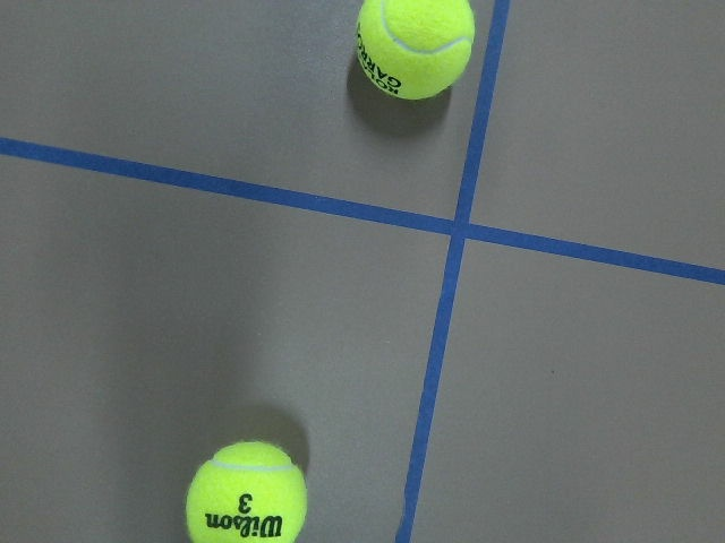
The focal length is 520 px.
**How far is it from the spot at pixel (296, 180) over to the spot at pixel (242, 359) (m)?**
0.121 m.

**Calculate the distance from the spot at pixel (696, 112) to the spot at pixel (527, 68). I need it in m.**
0.123 m.

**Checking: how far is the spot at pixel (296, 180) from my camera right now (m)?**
0.336 m.

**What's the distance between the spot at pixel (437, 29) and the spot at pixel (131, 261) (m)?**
0.228 m.

